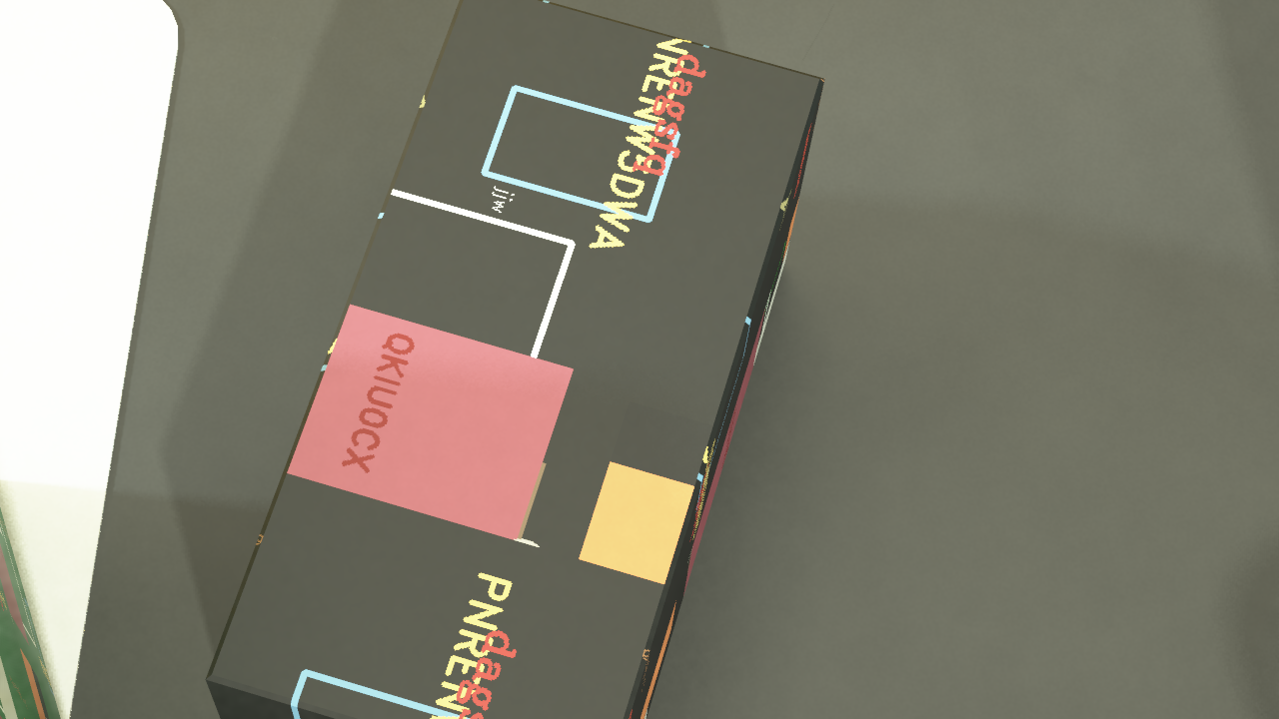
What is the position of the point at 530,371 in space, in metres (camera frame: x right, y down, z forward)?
(-0.017, 0.002, 0.424)

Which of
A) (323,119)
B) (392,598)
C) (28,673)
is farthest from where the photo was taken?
(323,119)

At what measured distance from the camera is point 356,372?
42.3 cm

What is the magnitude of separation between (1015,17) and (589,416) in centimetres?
16.4

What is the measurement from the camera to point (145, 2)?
0.531 m

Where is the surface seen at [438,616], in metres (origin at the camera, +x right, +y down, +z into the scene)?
(-0.031, 0.039, 0.408)

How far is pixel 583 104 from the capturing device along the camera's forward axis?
44.3 centimetres

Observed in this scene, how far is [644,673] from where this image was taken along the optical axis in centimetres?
41.4

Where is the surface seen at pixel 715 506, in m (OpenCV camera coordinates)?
(0.014, 0.027, 0.495)

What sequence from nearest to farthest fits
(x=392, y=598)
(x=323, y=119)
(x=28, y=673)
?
1. (x=392, y=598)
2. (x=28, y=673)
3. (x=323, y=119)

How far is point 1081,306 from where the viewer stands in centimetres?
51.4

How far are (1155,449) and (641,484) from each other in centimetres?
12.9

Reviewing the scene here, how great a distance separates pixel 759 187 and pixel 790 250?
79 millimetres

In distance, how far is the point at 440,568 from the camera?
0.411m

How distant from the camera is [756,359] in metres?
0.507

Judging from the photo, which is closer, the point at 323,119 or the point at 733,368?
the point at 733,368

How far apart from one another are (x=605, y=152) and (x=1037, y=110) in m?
0.125

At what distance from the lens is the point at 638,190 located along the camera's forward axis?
437mm

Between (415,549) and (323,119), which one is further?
(323,119)

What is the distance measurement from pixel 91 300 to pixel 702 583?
0.418 feet

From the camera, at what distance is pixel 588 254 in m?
0.433
